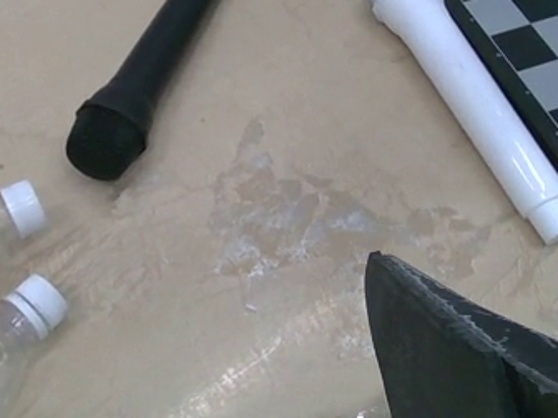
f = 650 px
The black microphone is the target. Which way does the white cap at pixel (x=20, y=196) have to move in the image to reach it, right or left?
right

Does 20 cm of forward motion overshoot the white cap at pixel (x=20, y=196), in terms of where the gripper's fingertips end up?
yes

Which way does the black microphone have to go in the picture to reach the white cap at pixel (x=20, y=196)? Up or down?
down

